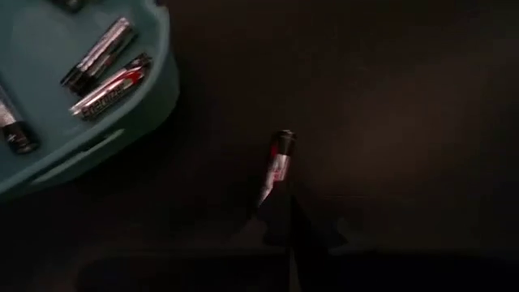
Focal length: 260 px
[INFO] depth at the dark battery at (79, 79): 0.125 metres.
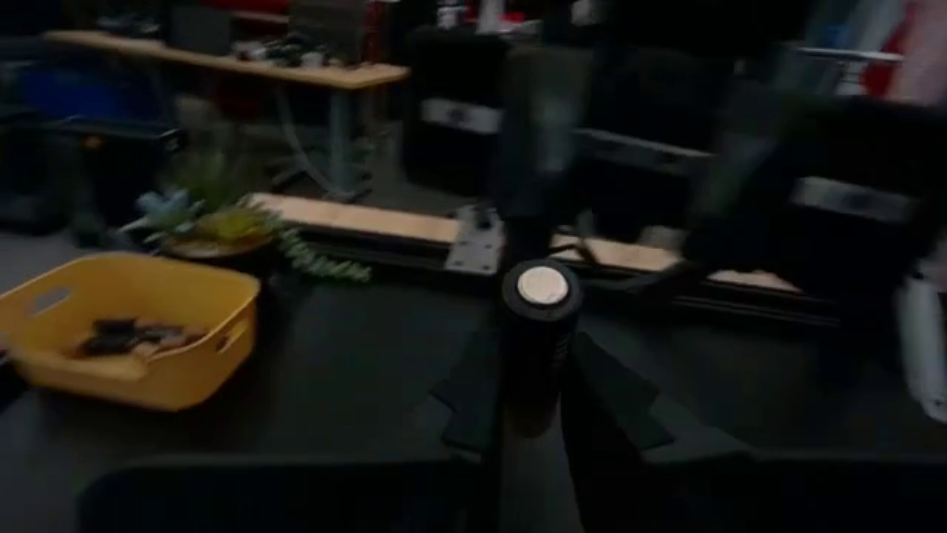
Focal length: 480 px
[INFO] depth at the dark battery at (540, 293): 0.082 metres.
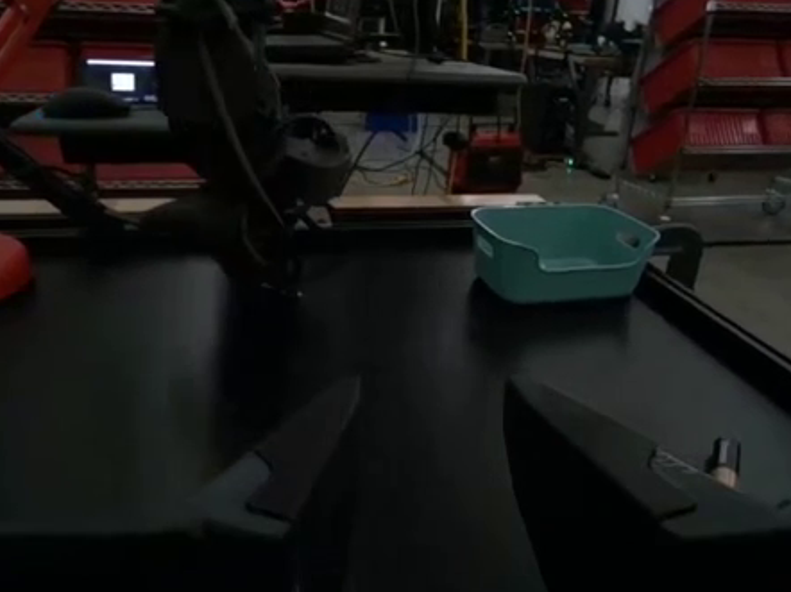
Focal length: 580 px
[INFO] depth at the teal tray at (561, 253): 0.590 metres.
